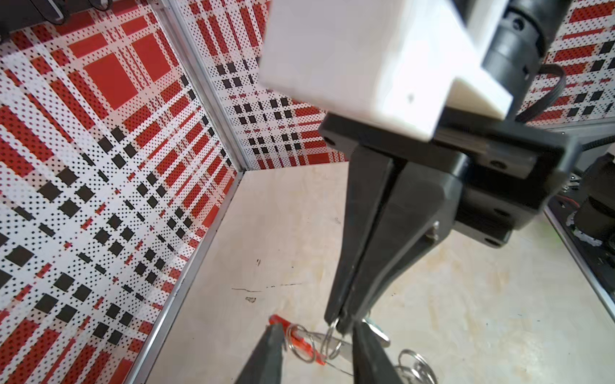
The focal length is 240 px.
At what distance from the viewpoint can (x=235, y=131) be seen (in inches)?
29.69

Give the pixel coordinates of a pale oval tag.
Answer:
[376, 330]

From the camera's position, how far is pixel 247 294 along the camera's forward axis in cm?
48.0

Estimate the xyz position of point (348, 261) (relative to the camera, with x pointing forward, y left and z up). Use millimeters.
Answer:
(109, -19, -29)

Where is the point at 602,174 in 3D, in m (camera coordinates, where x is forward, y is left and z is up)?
(0.324, -0.411, 0.022)

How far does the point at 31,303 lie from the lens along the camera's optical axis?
345 millimetres

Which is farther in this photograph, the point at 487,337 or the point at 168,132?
the point at 168,132

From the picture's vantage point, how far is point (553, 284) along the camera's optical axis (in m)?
0.366

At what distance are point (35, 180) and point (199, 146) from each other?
337 mm

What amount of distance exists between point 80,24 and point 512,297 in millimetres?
791

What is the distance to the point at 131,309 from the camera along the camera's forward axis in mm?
482

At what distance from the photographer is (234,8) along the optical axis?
54.6 cm

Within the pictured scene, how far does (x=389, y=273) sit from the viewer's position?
124 mm

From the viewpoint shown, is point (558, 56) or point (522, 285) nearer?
point (522, 285)

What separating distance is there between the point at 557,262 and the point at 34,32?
844mm

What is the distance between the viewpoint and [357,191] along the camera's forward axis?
110 mm

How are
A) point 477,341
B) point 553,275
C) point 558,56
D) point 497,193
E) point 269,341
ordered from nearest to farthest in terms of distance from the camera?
1. point 269,341
2. point 497,193
3. point 477,341
4. point 553,275
5. point 558,56

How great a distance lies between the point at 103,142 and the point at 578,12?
2.955 ft
